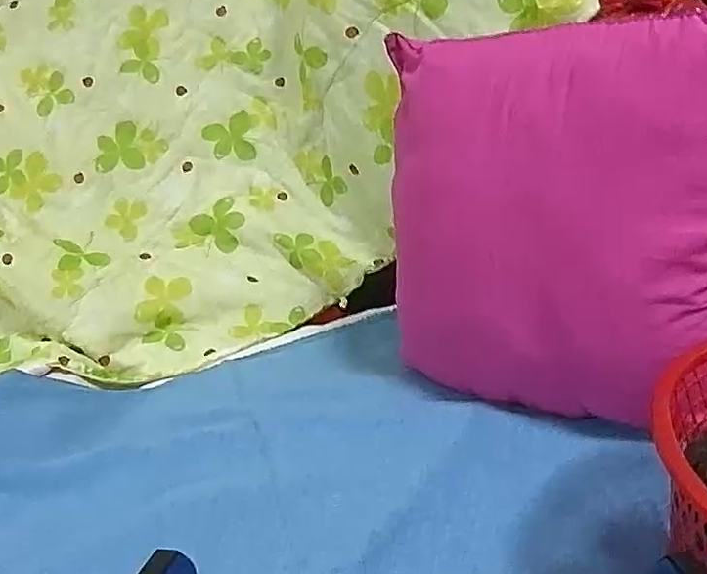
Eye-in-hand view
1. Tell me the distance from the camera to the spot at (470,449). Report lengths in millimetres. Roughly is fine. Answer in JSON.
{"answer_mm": 510}
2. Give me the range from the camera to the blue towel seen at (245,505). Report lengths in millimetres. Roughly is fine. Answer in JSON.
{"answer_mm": 495}
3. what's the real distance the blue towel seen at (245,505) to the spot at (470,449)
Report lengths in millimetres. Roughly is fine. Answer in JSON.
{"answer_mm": 206}
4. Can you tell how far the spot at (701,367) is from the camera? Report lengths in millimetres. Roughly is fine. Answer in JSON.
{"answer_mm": 342}
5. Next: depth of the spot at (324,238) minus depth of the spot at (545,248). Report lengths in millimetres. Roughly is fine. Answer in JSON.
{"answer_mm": 542}
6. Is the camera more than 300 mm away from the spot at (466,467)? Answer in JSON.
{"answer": true}
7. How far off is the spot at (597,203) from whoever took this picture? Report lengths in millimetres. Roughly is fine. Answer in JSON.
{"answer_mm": 435}
